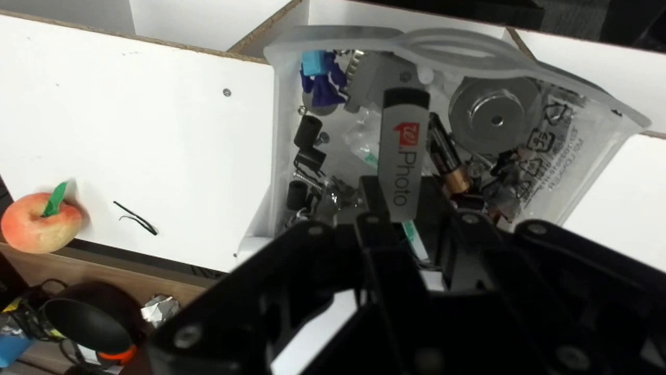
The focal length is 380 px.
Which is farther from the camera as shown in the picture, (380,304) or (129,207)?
(129,207)

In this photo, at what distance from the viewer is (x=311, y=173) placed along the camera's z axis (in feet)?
0.748

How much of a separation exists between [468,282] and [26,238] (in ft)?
1.546

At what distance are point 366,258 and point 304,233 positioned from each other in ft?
0.083

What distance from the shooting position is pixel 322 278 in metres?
0.113

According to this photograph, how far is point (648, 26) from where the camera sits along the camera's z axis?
0.816m

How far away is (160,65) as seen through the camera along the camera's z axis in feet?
1.078

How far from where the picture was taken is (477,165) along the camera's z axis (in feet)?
0.664

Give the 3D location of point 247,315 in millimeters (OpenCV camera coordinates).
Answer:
(-19, 28, 84)

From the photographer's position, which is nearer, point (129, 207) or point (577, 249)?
point (577, 249)

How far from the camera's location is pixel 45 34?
1.105 feet

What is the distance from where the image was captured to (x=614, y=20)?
89.5 cm

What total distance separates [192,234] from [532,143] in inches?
14.76

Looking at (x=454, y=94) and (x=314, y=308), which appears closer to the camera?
(x=314, y=308)

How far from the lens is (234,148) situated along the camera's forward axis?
0.361m

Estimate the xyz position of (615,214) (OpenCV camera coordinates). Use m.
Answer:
(0.243, 0.021, 0.331)

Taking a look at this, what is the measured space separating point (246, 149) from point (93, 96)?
0.154 metres

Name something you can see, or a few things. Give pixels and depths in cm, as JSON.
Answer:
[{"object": "light grey stick", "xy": [405, 146], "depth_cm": 15.8}, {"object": "translucent top drawer", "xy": [469, 57], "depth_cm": 15.6}]
